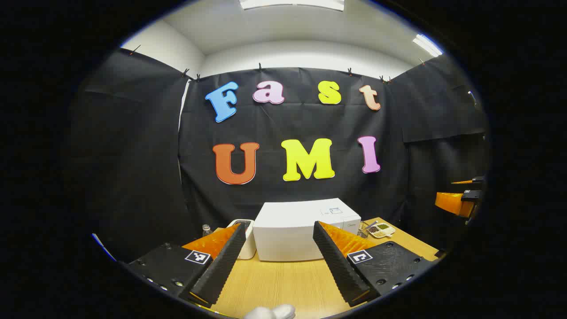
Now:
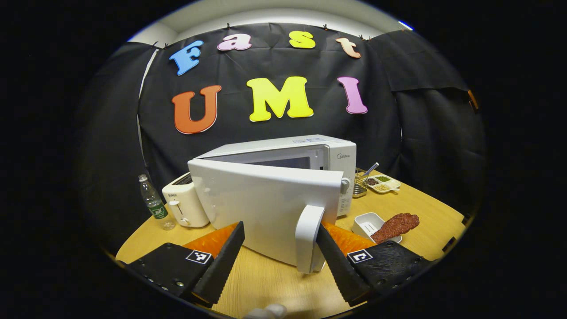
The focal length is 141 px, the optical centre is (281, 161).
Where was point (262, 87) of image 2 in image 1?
[294, 149]
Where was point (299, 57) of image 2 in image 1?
[326, 115]
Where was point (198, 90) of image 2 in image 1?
[238, 144]
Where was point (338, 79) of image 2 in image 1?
[358, 139]
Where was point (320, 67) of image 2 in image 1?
[344, 126]
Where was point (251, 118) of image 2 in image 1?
[284, 178]
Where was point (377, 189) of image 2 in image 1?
[376, 235]
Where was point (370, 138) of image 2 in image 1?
[379, 192]
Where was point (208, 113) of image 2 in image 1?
[248, 168]
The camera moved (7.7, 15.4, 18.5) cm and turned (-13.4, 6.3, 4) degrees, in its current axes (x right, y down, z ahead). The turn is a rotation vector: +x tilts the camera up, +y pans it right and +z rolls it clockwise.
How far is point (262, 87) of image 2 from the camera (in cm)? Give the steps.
In image 1: (294, 149)
Lens distortion: too large to triangulate
Depth by eye ~ 65.1 cm
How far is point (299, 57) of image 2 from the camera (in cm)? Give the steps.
In image 1: (326, 115)
Lens distortion: too large to triangulate
Depth by eye ~ 63.5 cm
